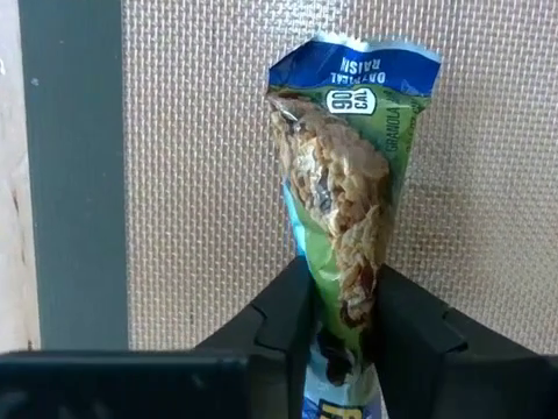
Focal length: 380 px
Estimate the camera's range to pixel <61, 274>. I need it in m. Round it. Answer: 0.12
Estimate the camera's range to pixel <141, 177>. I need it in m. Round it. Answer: 0.12
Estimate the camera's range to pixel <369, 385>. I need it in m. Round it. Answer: 0.08
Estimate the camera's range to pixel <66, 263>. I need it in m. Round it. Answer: 0.12
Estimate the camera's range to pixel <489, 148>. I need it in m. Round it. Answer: 0.11
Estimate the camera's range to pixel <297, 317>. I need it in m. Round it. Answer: 0.07
